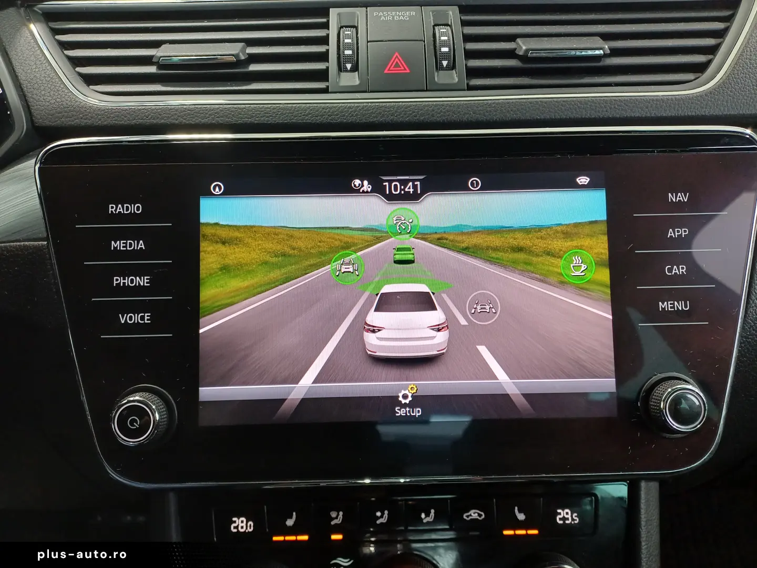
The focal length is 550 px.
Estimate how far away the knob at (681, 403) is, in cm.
22.3
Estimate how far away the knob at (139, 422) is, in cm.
22.1
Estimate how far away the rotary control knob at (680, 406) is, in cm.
22.3
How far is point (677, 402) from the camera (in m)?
0.217
